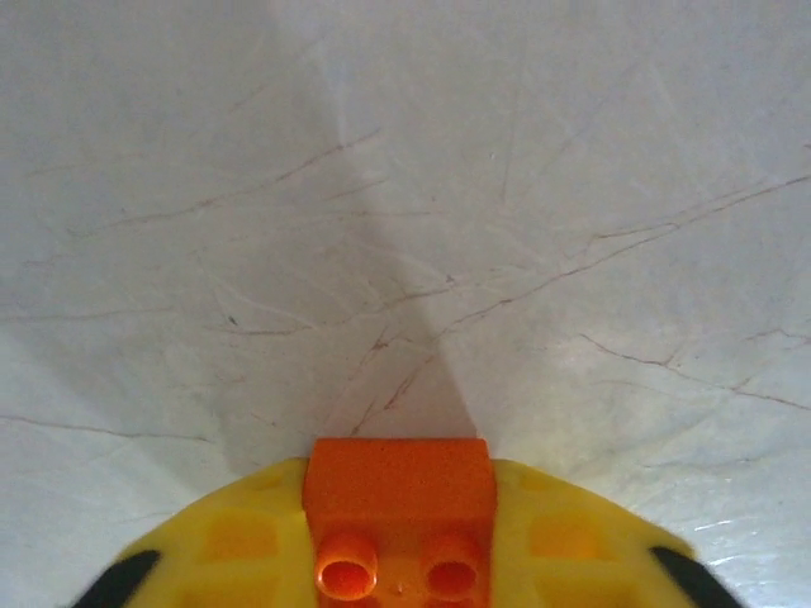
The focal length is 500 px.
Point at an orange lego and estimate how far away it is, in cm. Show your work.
Location: (401, 512)
Endpoints: (308, 523), (493, 523)
Size in pixels = 493 − 308 = 185 px
True size ≈ 2.6 cm
Depth = focal length × true size ÷ size in pixels = 500 × 2.6 ÷ 185 = 7.0 cm
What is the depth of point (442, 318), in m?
0.08
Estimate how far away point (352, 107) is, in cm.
7.1
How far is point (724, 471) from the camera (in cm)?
9.5
